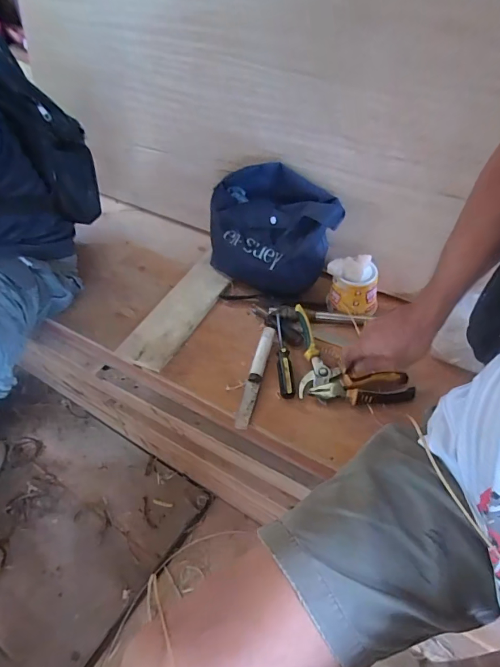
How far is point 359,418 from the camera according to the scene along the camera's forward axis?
23.11 inches

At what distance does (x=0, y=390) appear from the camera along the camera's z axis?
68.5 centimetres

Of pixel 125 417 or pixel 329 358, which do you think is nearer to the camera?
pixel 329 358

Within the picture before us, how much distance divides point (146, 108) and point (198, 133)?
13.7 centimetres

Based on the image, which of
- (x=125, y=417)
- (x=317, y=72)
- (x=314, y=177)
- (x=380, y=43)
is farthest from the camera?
(x=125, y=417)

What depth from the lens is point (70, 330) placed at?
79.6 centimetres

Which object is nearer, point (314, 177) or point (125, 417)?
point (314, 177)

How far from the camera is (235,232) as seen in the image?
763 mm

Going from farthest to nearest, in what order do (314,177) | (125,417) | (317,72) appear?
1. (125,417)
2. (314,177)
3. (317,72)

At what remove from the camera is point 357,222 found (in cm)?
72.6

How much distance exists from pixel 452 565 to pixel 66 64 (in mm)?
1068

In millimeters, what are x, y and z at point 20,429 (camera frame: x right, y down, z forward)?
(-527, 229, 989)

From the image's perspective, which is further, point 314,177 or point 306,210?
point 314,177

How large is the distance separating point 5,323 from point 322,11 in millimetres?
676

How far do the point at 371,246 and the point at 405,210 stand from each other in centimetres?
8.2

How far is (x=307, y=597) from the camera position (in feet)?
1.044

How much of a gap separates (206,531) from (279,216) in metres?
0.603

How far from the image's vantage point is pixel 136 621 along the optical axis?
2.239 feet

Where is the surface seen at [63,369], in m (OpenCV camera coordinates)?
(-0.378, 0.080, 0.877)

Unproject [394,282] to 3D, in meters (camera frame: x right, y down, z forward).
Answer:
(0.268, -0.090, 0.732)

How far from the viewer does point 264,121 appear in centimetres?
75.4

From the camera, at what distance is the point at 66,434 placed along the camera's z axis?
37.82 inches

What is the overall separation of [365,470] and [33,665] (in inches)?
26.64
